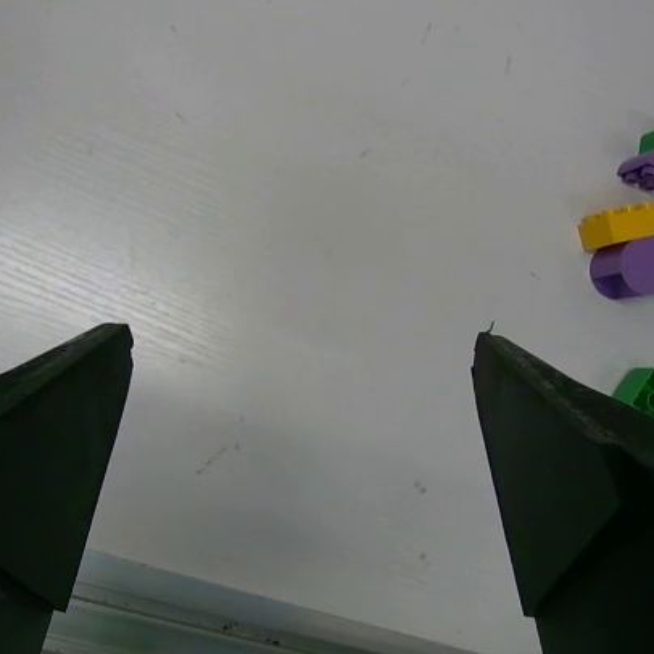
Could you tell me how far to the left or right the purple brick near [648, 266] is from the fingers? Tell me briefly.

My estimate is 22 centimetres right.

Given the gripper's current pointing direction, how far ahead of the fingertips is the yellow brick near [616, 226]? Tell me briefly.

Something like 21 centimetres.

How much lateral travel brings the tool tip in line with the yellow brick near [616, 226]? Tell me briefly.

Maybe 20 centimetres right.

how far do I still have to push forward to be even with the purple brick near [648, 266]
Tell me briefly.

Something like 19 centimetres.

